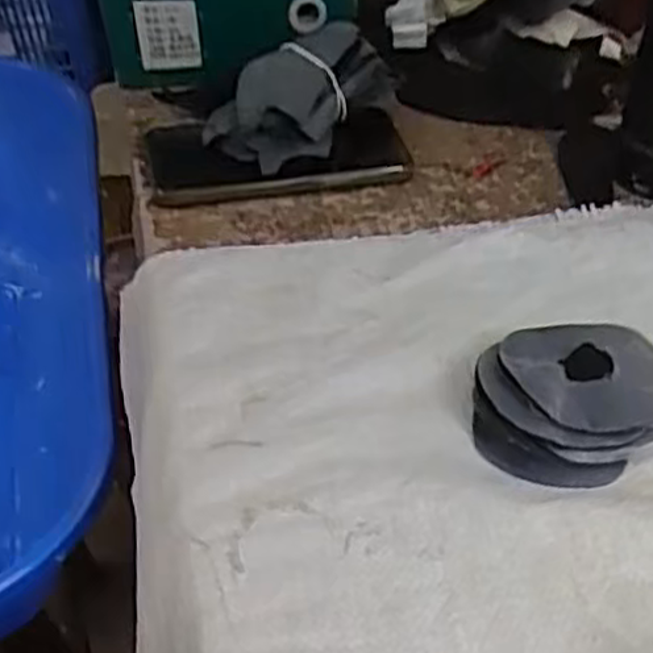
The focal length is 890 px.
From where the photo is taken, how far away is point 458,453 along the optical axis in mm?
425

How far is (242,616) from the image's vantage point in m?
0.355

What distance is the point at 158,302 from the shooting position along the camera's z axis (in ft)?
1.713

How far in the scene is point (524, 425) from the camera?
41.3 centimetres

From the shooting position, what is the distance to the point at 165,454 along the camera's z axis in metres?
0.436

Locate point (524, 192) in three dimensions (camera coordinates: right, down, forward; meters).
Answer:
(0.128, -0.082, 0.591)

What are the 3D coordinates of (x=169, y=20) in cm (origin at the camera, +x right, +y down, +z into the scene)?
(-10.1, -19.4, 64.3)

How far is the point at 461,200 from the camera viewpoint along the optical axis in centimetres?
58.8

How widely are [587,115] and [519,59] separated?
0.071 m

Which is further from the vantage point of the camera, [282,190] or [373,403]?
[282,190]

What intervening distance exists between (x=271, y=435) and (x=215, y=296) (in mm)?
112

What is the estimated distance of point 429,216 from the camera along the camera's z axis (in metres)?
0.571

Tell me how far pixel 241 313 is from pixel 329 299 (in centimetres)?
4.9

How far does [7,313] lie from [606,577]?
66.5 cm

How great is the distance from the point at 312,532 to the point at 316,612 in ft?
0.132

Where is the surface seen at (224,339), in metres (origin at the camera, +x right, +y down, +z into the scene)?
(-0.053, 0.009, 0.484)

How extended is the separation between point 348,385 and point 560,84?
35.1 cm

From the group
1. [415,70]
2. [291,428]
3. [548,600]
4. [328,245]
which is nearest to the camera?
[548,600]

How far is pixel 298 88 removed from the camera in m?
0.585

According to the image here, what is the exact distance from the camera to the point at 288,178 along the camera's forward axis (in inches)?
22.77

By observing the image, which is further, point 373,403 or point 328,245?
point 328,245

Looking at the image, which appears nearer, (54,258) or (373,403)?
(373,403)

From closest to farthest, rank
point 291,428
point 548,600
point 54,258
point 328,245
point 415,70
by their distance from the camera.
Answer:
point 548,600
point 291,428
point 328,245
point 415,70
point 54,258
